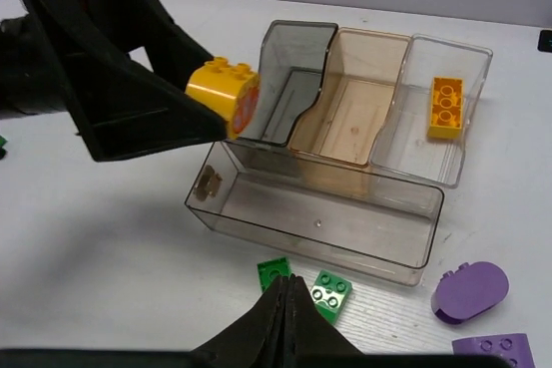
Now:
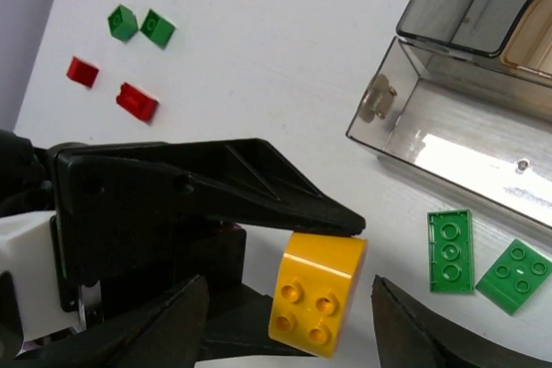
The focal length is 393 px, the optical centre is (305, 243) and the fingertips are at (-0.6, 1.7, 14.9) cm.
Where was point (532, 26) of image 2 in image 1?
[306, 137]
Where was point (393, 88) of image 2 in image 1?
[219, 175]
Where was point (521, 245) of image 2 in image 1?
[326, 273]
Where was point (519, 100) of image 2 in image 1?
[307, 180]
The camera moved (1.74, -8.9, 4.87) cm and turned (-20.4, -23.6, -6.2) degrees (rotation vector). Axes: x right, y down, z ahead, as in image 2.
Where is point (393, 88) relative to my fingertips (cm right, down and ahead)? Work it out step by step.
In image 1: (219, 175)
Lens distortion: small
With the camera's turn undone = (219, 175) rotated by (20.4, 23.6, 6.2) degrees = (402, 11)
Shift in y = 11 - 88 = -77 px
Pixels from centre = 11 - 243 = -232 px
Depth = (focal length * move down - pixels from centre * move ahead) / shift = (393 * (-8.9) - (-232) * 4.87) / (-77) = (-3497.7 - (-1129.84)) / (-77) = -2367.86 / (-77) = 30.8 cm
Right of the camera ≈ 7.0 cm
Down from the camera ≈ -12.3 cm
From the fingertips = (right, down, depth) - fingertips = (7.0, -12.3, 30.8) - (-0.6, 1.7, 14.9) = (7.6, -14.0, 15.9) cm
Is that point where the fingertips would close? no
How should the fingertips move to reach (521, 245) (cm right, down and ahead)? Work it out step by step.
In image 1: (326, 273)
Lens distortion: small
With the camera's turn undone = (326, 273) rotated by (20.4, 23.6, 6.2) degrees = (513, 136)
Shift in y = 136 - 245 = -109 px
Pixels from centre = 136 - 243 = -107 px
Depth = (focal length * move down - pixels from centre * move ahead) / shift = (393 * (-8.9) - (-107) * 4.87) / (-109) = (-3497.7 - (-521.09)) / (-109) = -2976.61 / (-109) = 27.3 cm
Right of the camera ≈ 15.2 cm
Down from the camera ≈ 0.2 cm
From the fingertips = (right, down, depth) - fingertips = (15.2, 0.2, 27.3) - (-0.6, 1.7, 14.9) = (15.8, -1.5, 12.4) cm
Is that point where the fingertips would close? no
